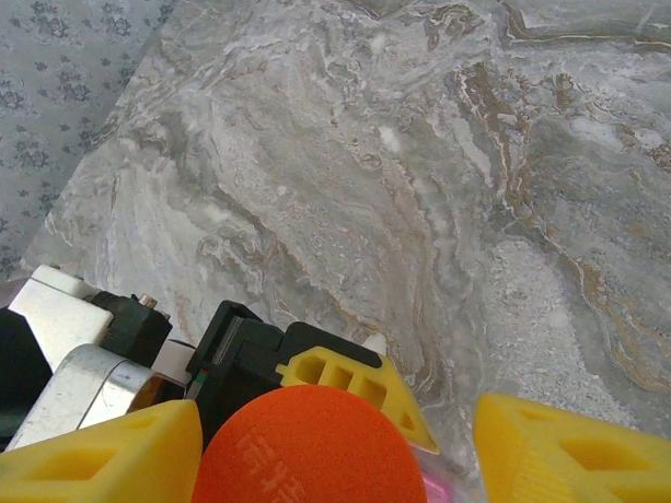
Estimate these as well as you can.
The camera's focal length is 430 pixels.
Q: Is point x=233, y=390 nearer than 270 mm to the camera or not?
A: Yes
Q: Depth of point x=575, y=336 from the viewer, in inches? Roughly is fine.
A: 11 in.
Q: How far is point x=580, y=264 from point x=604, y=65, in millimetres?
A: Around 153 mm.
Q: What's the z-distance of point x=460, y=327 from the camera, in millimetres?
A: Depth: 304 mm.
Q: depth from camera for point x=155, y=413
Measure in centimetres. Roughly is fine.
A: It's about 8 cm away.
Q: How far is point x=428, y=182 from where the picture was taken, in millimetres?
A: The depth is 349 mm.
